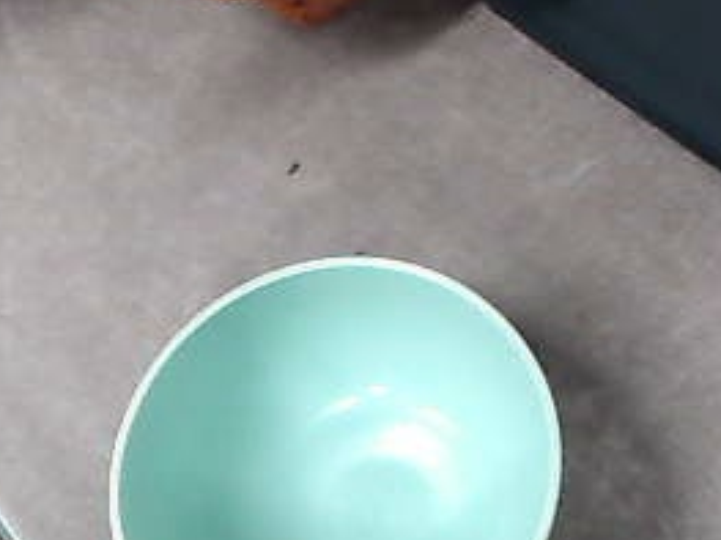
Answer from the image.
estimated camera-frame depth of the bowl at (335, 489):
36.8 cm
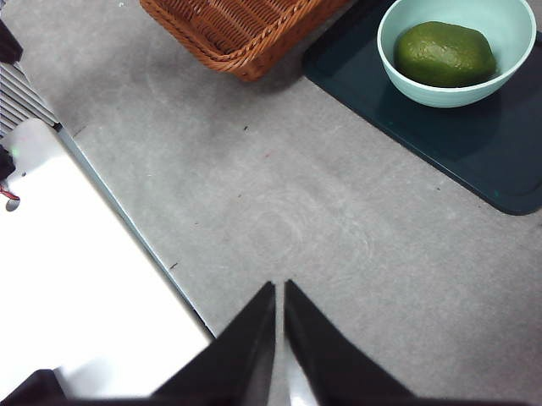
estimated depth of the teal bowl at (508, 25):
32.0 cm
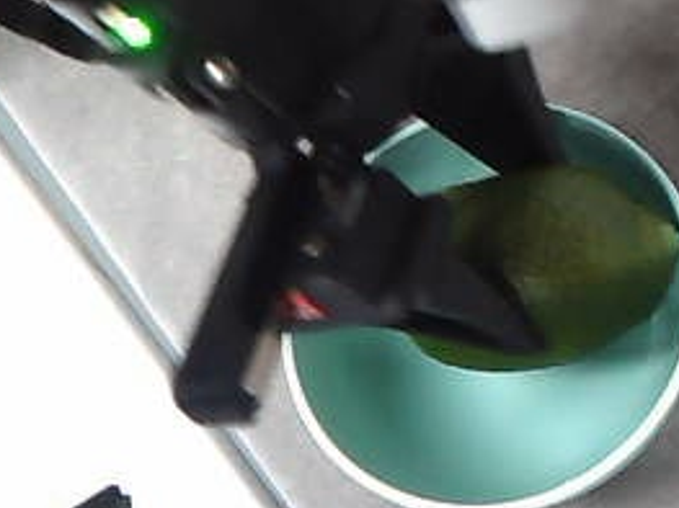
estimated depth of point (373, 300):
24.4 cm
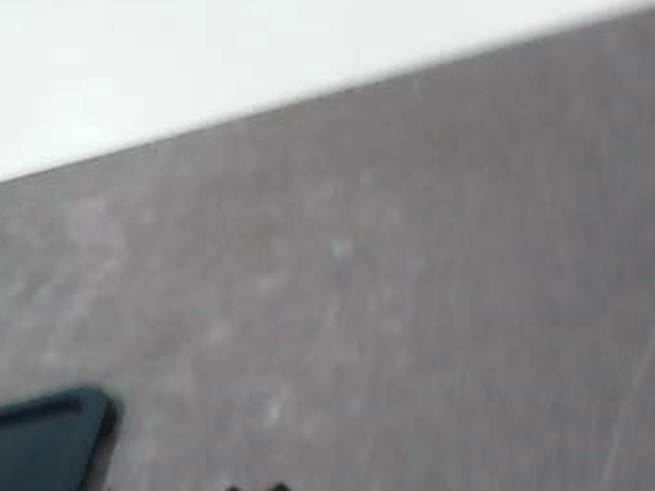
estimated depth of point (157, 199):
60.7 cm
